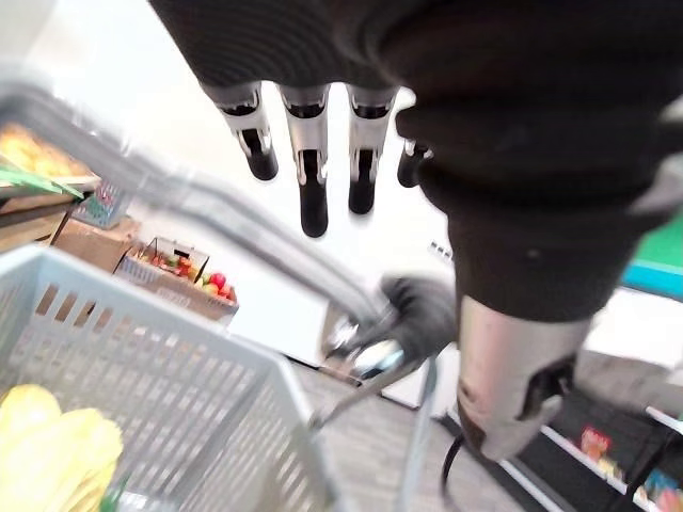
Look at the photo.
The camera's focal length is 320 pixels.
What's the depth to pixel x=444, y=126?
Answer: 8 cm
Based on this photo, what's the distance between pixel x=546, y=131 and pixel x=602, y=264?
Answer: 3 cm
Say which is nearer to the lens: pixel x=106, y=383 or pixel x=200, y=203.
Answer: Pixel x=200, y=203
